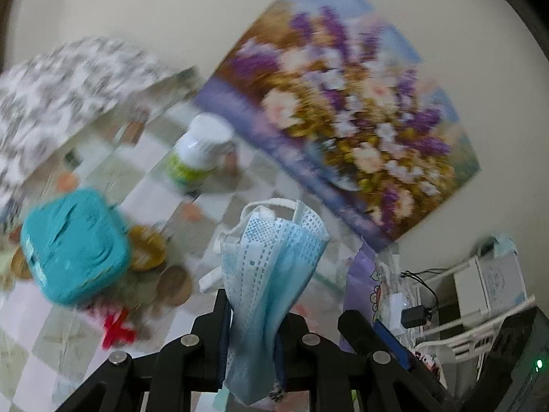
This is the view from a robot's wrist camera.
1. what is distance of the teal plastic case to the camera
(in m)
0.132 meters
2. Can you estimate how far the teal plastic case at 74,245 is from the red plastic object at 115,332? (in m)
0.095 meters
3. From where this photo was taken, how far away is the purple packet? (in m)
0.140 meters
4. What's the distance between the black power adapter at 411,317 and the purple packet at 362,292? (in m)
0.473 meters
